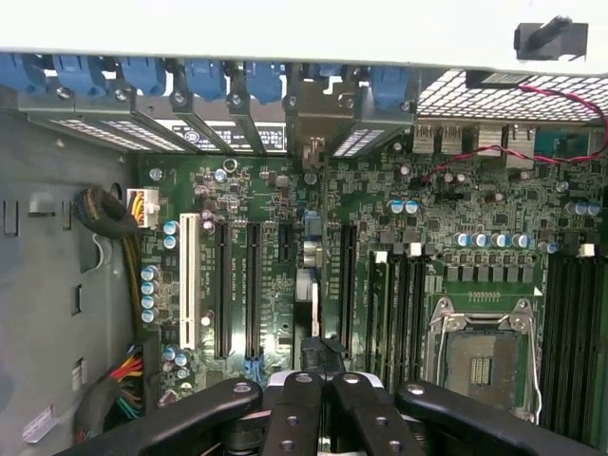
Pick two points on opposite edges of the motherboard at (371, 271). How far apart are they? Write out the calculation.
Actual size ≈ 27.7 cm
Opposite edges: (143, 257), (557, 284)
Size in pixels = √((557 - 143)² + (284 - 257)²) = 415 px
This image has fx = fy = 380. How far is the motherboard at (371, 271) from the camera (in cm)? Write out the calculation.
Distance from the camera = focal length · actual size / size in pixels = 380 · 27.7 / 415 = 25.4 cm
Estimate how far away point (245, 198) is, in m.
0.24
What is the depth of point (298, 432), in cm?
7.8
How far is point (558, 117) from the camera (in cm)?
20.6
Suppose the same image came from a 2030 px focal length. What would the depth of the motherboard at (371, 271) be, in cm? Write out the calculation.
Distance from the camera = focal length · actual size / size in pixels = 2030 · 27.7 / 415 = 135.5 cm
